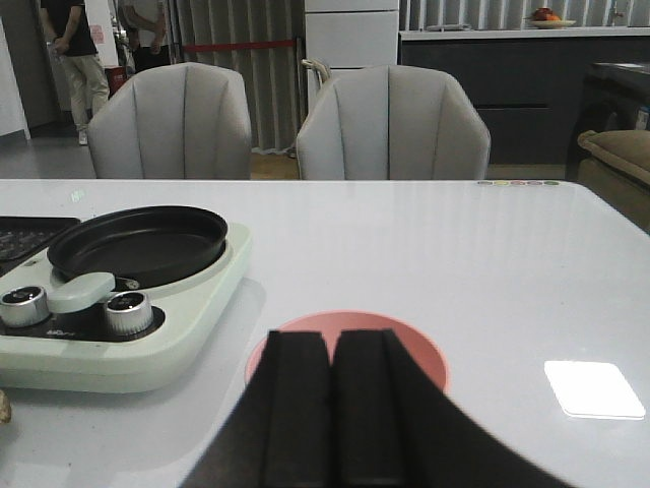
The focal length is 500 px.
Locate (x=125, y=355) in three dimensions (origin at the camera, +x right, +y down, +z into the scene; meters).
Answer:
(-0.143, 0.085, 0.351)

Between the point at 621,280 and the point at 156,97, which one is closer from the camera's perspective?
the point at 621,280

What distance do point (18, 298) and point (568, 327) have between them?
46.9 centimetres

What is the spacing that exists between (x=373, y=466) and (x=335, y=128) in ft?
4.305

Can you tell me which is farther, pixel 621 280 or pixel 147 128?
pixel 147 128

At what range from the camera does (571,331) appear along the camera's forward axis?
0.463 metres

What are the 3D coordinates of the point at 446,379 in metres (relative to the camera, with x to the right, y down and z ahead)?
(0.075, 0.093, 0.319)

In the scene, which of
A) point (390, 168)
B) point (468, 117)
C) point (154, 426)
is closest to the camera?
point (154, 426)

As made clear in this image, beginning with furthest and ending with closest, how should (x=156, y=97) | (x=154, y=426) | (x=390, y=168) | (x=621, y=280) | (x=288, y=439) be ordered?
(x=156, y=97), (x=390, y=168), (x=621, y=280), (x=154, y=426), (x=288, y=439)

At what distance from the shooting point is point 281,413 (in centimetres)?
8.2

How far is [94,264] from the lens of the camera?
1.572ft

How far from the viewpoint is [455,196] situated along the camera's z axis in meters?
0.829

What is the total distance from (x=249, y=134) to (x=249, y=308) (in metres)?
0.967

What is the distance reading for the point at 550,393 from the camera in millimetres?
387

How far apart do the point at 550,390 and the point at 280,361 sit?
1.173 feet

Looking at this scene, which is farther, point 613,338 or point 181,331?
point 613,338

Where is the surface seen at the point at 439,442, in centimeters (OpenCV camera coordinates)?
(1.6, 3.1, 7.4)

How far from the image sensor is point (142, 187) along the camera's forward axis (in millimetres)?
905

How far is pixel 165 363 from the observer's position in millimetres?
359

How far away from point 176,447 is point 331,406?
302 millimetres

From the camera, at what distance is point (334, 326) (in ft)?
1.268

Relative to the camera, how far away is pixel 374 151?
1.387m

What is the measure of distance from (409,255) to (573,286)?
0.183 metres
